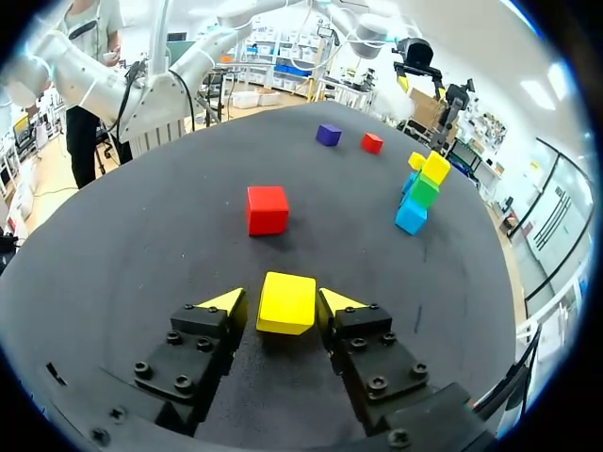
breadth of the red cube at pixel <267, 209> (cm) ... 3.3
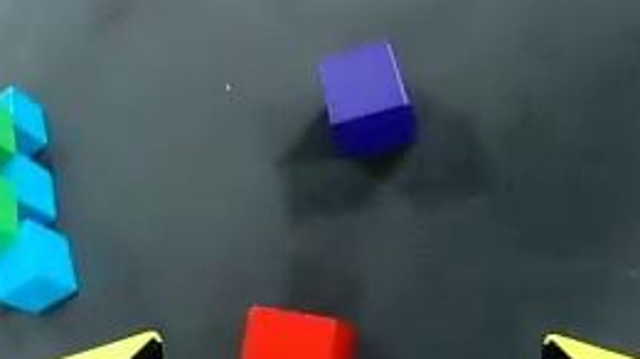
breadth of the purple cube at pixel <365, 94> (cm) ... 3.0
